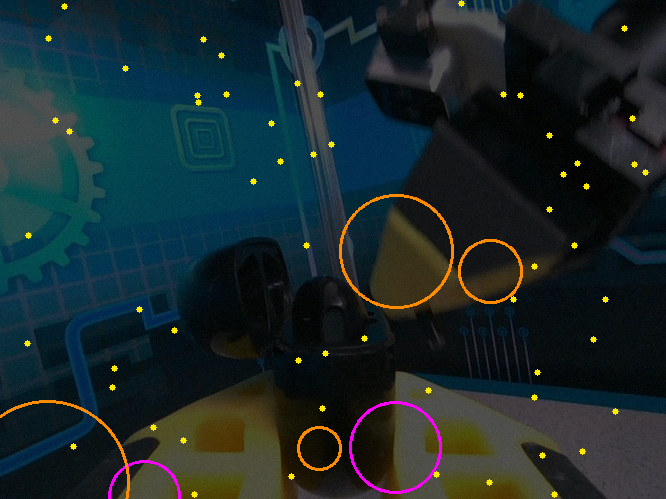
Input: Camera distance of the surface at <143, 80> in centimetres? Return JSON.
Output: {"answer_cm": 63.4}
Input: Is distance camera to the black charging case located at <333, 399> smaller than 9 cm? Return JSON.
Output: {"answer": true}
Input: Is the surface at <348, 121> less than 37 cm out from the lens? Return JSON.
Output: {"answer": false}
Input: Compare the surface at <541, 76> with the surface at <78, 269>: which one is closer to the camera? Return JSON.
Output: {"answer": "surface at <541, 76>"}
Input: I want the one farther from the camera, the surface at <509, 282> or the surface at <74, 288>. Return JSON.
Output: {"answer": "surface at <74, 288>"}
